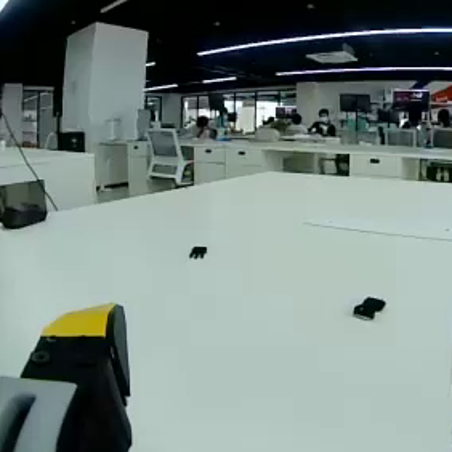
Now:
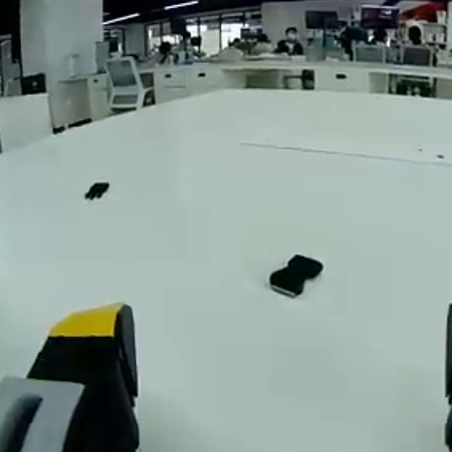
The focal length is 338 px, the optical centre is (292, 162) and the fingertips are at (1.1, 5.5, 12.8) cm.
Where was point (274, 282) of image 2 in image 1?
[356, 312]
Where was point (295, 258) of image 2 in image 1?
[367, 299]
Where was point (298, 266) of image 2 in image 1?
[370, 304]
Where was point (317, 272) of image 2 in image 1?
[382, 307]
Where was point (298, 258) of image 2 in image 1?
[369, 299]
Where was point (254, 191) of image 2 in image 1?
[324, 259]
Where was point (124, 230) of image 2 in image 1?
[231, 282]
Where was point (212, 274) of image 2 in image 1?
[308, 310]
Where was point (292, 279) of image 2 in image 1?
[367, 310]
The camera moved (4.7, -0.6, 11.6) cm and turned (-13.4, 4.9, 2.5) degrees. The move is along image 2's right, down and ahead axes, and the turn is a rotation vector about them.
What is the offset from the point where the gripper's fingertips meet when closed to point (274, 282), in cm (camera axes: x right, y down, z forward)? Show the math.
Same point in image 1: (356, 312)
Lens distortion: too large to triangulate
Depth by eye: about 19.0 cm
Right of the camera: about -1.1 cm
Down from the camera: about 7.1 cm
Offset = (right, down, depth) - fingertips = (-1.1, 7.1, 19.0) - (1.1, 5.5, 12.8) = (-2.2, 1.6, 6.2) cm
Is that point where the fingertips would close? no
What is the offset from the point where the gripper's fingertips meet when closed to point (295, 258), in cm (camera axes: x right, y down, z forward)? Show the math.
Same point in image 1: (367, 299)
Lens distortion: too large to triangulate
Depth by eye: about 21.4 cm
Right of the camera: about 0.2 cm
Down from the camera: about 6.3 cm
Offset = (right, down, depth) - fingertips = (0.2, 6.3, 21.4) - (1.1, 5.5, 12.8) = (-0.9, 0.8, 8.6) cm
Is that point where the fingertips would close? no
